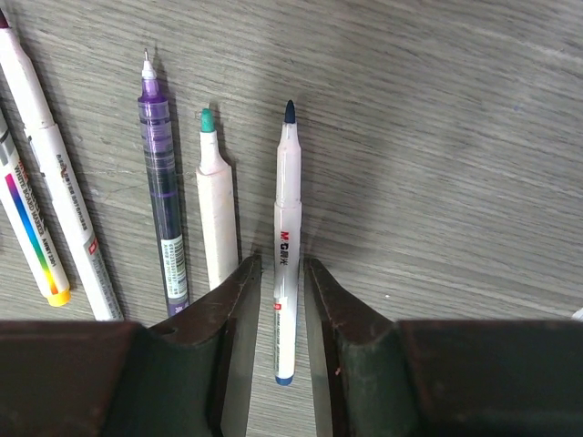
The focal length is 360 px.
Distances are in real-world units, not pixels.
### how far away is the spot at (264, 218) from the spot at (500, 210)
~3.5 inches

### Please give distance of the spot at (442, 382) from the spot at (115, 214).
~5.5 inches

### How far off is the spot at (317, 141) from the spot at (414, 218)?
~1.9 inches

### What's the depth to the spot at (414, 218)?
~5.3 inches

